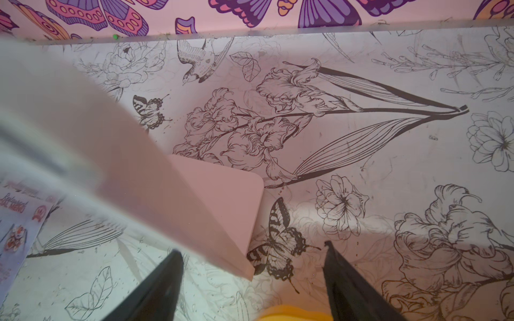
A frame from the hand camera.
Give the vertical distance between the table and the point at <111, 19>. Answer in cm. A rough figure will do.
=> 2cm
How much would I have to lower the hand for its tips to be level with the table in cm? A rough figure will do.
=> 12cm
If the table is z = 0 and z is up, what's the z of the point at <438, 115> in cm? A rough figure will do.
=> 0cm
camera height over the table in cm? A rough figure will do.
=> 22cm
